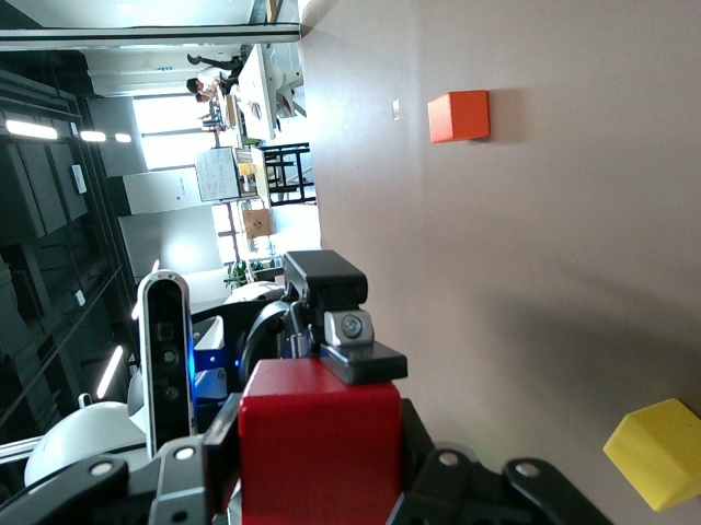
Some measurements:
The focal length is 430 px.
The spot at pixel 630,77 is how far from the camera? 29.7 cm
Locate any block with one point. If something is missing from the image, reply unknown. 321,439
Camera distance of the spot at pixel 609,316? 35.1 cm
